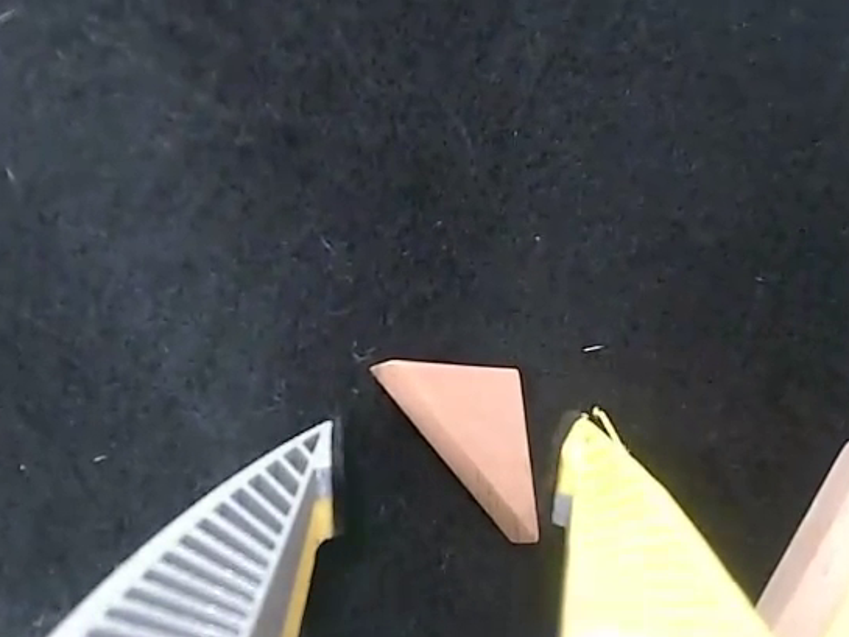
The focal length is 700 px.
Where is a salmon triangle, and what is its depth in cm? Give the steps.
Pixel: (463, 441)
Opposite edges: (443, 462), (523, 397)
Span in the image = sqrt((523 - 443)^2 + (462 - 397)^2) = 103 px
Actual span ≈ 2.4 cm
Distance from the camera = focal length * actual span / span in the image = 700 * 2.4 / 103 = 16.3 cm
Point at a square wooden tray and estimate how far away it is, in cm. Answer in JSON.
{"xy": [831, 549], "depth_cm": 15.4}
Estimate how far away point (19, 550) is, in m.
0.160
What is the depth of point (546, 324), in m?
0.164
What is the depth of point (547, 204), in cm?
16.7
